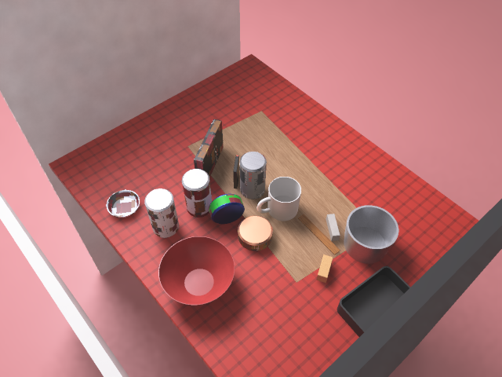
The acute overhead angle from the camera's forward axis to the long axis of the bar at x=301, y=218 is 38 degrees.
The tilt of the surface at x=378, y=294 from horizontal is 0 degrees.
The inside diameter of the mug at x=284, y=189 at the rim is 8 centimeters.
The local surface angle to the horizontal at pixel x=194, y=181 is 0 degrees.
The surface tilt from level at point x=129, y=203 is 0 degrees.
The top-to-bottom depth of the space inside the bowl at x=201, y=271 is 7 centimeters.
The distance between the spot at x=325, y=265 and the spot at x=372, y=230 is 17 centimeters.
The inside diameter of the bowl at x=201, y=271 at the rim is 17 centimeters.
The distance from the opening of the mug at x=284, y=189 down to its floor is 8 centimeters.
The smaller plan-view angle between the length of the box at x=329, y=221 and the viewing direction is 7 degrees.
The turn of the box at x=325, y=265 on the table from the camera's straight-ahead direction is 19 degrees.
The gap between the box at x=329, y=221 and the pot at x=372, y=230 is 1 centimeter.
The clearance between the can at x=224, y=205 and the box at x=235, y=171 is 7 centimeters.
